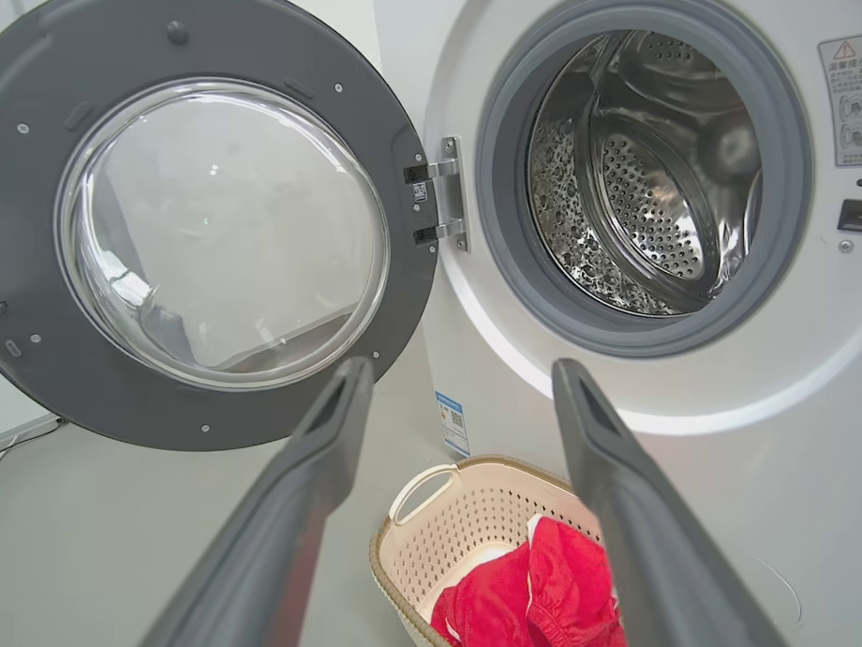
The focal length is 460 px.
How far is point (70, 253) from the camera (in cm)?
33.1
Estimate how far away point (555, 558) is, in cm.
45.5
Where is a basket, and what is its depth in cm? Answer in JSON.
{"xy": [463, 529], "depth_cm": 57.5}
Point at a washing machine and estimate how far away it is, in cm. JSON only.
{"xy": [683, 188], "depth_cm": 64.0}
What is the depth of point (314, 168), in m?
0.418
